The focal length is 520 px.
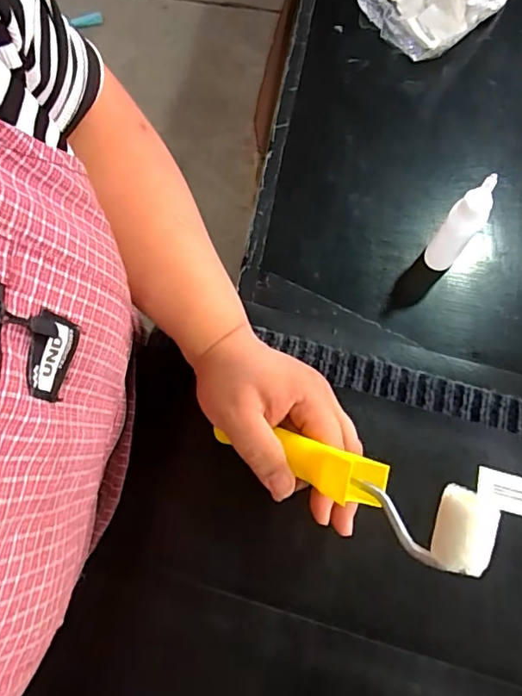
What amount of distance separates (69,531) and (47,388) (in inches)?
3.69

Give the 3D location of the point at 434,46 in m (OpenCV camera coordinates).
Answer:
(0.186, -0.322, 0.503)

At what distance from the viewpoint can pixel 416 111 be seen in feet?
1.665

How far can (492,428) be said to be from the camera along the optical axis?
15.97 inches

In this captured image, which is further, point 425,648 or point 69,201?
point 425,648

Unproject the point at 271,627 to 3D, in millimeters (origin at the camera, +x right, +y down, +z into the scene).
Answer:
(8, 179, 371)

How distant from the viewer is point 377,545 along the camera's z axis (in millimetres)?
384

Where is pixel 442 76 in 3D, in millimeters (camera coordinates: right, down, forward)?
(198, -297, 519)

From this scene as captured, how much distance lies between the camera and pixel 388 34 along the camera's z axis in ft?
1.643

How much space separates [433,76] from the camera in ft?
1.707

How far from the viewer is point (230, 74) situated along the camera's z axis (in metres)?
1.547

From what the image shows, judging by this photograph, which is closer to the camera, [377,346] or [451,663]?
[451,663]

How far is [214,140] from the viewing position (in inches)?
59.34

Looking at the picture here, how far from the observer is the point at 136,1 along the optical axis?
1.586 metres

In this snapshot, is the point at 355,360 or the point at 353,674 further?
the point at 355,360

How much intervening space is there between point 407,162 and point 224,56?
1.330 meters

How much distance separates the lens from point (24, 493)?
23.6cm

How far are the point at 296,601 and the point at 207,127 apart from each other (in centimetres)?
146.5

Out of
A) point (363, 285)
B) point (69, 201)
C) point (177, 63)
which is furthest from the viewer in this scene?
point (177, 63)

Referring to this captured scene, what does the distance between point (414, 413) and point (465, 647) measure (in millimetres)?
148

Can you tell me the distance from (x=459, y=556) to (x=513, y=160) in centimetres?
40.4

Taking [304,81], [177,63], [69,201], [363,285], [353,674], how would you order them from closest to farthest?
[69,201], [353,674], [363,285], [304,81], [177,63]

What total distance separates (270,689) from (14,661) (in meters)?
0.175
